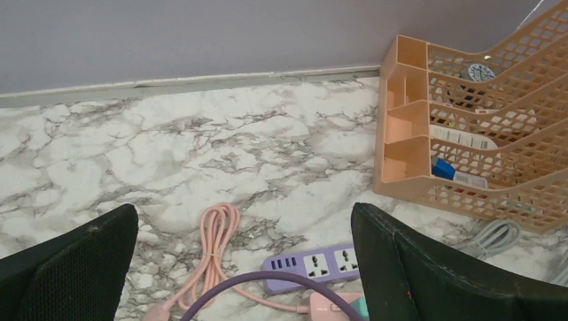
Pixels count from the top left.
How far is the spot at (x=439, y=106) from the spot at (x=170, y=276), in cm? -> ~56.0 centimeters
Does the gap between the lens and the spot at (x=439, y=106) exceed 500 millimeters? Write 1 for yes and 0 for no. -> 1
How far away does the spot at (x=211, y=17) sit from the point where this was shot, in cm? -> ~64.1 centimeters
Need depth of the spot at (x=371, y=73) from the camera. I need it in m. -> ~0.846 meters
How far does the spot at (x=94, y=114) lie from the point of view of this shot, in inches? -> ~26.3 inches
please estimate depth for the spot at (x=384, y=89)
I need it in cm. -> ~78.5 centimeters
